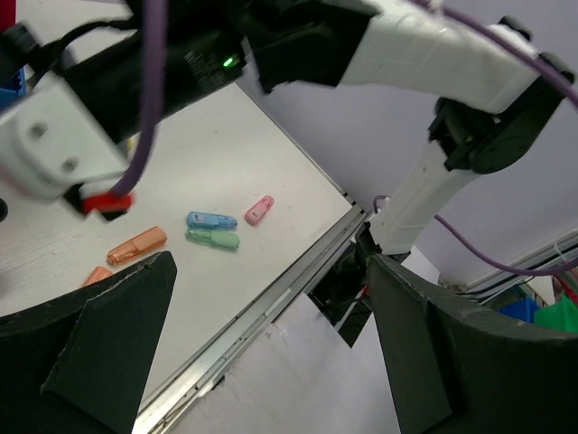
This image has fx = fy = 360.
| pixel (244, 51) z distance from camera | 22.8 centimeters. |
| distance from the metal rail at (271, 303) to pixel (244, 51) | 40.2 centimeters. |
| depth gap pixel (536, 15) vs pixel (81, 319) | 51.6 centimeters. |
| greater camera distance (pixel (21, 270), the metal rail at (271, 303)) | The metal rail at (271, 303). |
